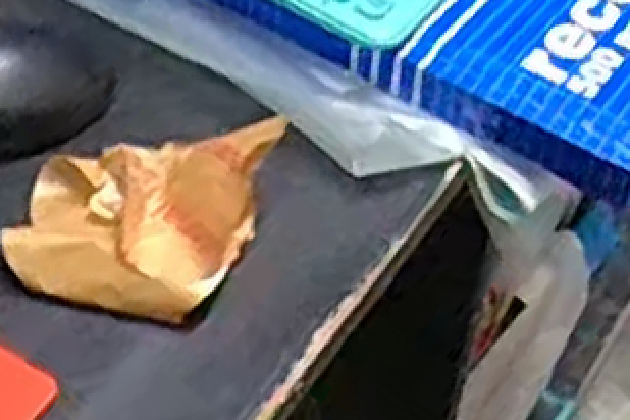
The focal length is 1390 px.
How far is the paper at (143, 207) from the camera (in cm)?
44.4
